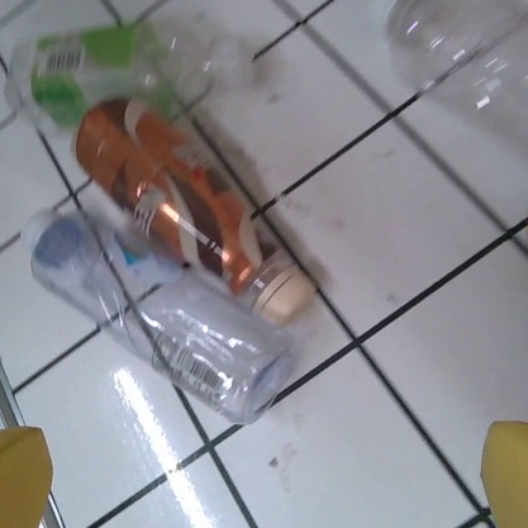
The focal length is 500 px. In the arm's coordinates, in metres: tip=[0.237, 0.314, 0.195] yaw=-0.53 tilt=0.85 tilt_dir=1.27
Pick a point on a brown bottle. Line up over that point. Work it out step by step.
Brown bottle: at (185, 205)
Going straight down, the gripper lands at: (352, 454)
Gap right in the image ≈ -0.073 m
Gap up in the image ≈ 0.125 m
Image right, in the arm's axes = (cos(yaw), sin(yaw)) = (cos(-0.53), sin(-0.53)) = (0.863, -0.506)
Image up, in the arm's axes = (-sin(yaw), cos(yaw)) = (0.506, 0.863)
Move = gap right * image right + gap up * image up = -0.073 * (0.863, -0.506) + 0.125 * (0.506, 0.863) = (0.000, 0.145) m
New position = tip + move = (0.237, 0.314) + (0.000, 0.145) = (0.237, 0.459) m
Distance to move = sqrt(0.000^2 + 0.145^2) = 0.145 m
Lined up before the move (within 0.02 m)? 0.145 >= 0.02, so no
